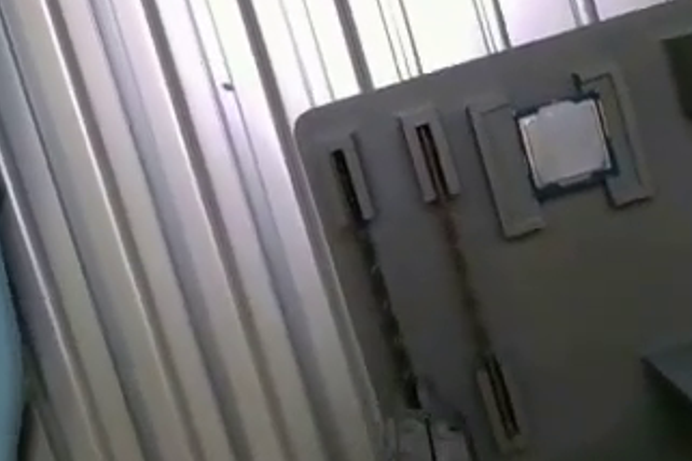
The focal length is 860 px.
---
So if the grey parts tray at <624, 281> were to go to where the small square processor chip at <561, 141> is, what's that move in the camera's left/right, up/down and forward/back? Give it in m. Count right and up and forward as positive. -0.031, 0.059, -0.016
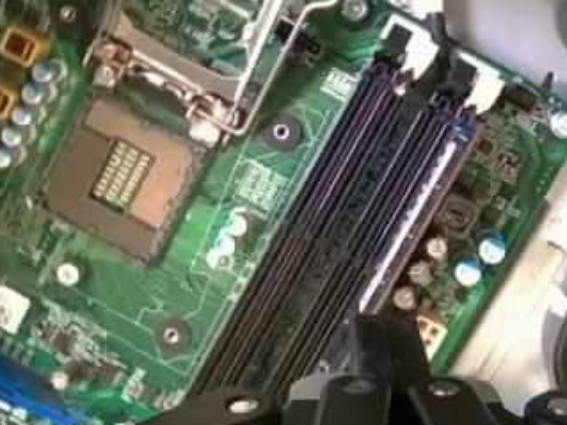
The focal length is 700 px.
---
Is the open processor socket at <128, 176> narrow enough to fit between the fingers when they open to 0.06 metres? Yep.
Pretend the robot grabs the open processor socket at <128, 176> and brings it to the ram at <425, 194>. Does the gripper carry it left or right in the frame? right
